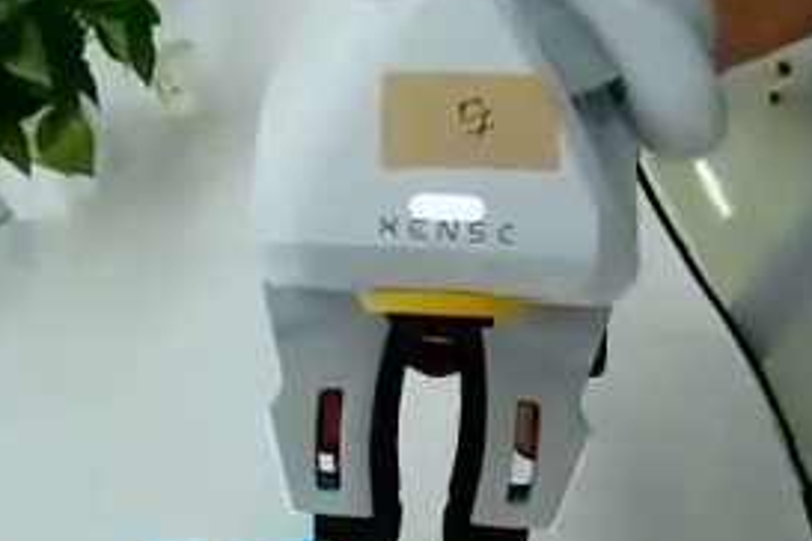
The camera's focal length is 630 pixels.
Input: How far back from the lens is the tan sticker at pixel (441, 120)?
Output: Depth: 88 mm.
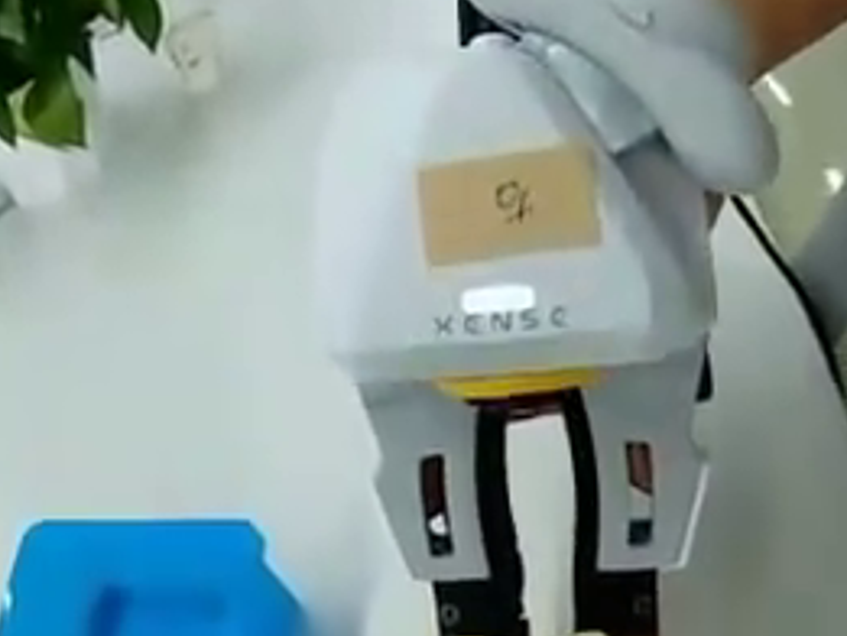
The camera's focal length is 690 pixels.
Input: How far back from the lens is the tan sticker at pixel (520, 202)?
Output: Depth: 95 mm.
